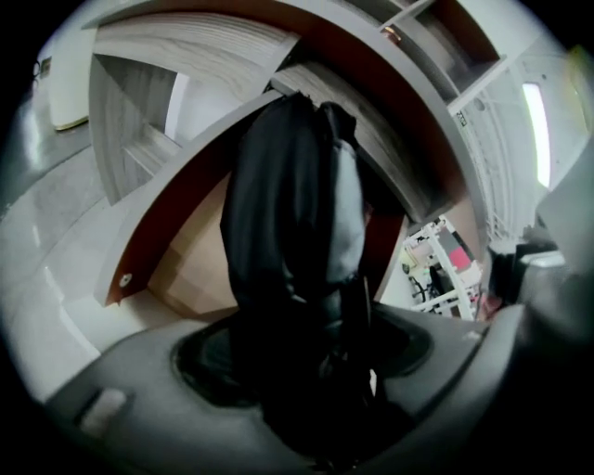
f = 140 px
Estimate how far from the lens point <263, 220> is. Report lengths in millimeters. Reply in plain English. Along the camera's viewing axis, point <263, 220> is 79 mm out.
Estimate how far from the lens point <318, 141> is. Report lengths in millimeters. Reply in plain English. Along the camera's viewing axis, point <318, 141> is 76 mm out.
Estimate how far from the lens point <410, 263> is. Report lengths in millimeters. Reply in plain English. Along the camera's viewing axis, point <410, 263> is 2701 mm out.
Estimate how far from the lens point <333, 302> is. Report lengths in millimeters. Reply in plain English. Along the camera's viewing axis, point <333, 302> is 85 mm out.
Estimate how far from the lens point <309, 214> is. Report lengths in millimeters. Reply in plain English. Along the camera's viewing axis, point <309, 214> is 79 mm out.
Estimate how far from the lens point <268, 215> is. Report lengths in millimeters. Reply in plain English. Along the camera's viewing axis, point <268, 215> is 79 mm out.
